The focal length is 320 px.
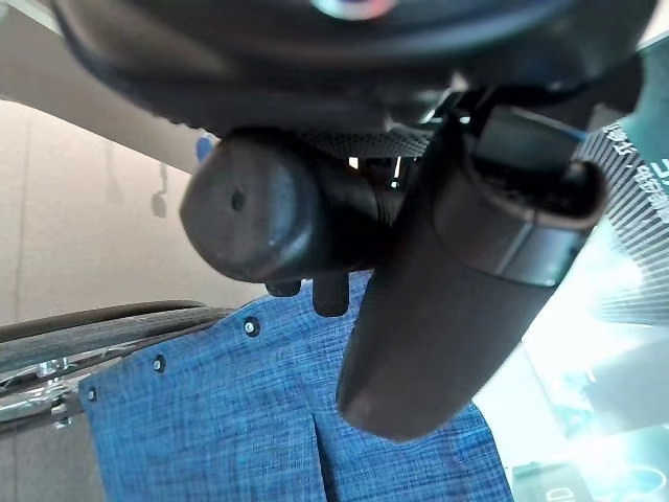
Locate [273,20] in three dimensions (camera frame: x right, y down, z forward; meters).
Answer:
(-0.009, -0.030, 0.039)

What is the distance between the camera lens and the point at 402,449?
0.669 ft

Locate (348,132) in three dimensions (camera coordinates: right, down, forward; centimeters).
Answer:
(0.0, -2.5, 6.1)

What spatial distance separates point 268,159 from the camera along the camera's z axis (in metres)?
0.057

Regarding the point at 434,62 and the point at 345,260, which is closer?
the point at 434,62

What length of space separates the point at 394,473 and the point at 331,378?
0.071m

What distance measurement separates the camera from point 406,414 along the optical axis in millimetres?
68

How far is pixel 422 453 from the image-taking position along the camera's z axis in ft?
0.657

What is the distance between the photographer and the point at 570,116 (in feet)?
0.163

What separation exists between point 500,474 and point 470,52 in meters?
0.222

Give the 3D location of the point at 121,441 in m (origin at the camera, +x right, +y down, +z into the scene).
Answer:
(-0.213, 0.169, 0.296)

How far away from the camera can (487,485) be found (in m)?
0.187

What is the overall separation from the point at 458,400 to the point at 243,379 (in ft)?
0.730

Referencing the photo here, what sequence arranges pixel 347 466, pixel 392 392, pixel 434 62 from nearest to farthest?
pixel 434 62 → pixel 392 392 → pixel 347 466

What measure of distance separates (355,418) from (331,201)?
0.049 metres

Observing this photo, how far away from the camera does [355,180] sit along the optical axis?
7.7 cm

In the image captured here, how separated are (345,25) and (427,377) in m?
0.060

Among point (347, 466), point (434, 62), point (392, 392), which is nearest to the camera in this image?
point (434, 62)

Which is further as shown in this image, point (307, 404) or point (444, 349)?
point (307, 404)

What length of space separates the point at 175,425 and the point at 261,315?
0.420 ft

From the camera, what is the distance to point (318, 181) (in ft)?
0.204

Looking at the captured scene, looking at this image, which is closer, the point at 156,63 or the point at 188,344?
the point at 156,63

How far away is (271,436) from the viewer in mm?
234
